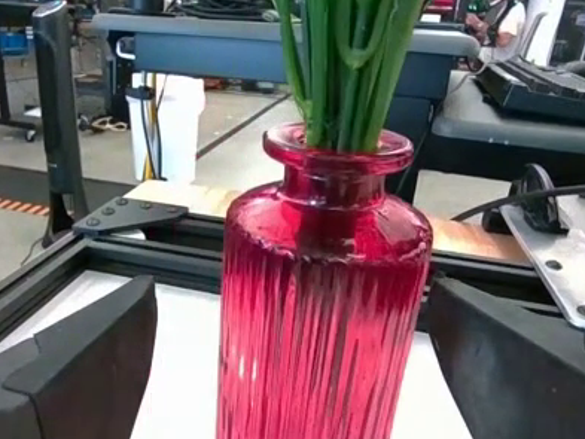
**Which of point (x=387, y=357) and point (x=204, y=417) is at the greater distance from the camera?**
point (x=204, y=417)

**What depth would a depth sensor at the camera report for point (x=389, y=6), in metres?**
0.09 m

**Quick sanity check: point (x=154, y=46) more than 0.78 m out from the camera?**
nope

**depth from camera for point (x=60, y=353)
In metres, please.**
0.07 m

**Would you say point (x=191, y=238) is behind point (x=555, y=305), depth-wise, from the camera's view?**
yep

**What is the direct line distance between point (x=387, y=357) and point (x=191, y=238), in metres?**
0.24 m

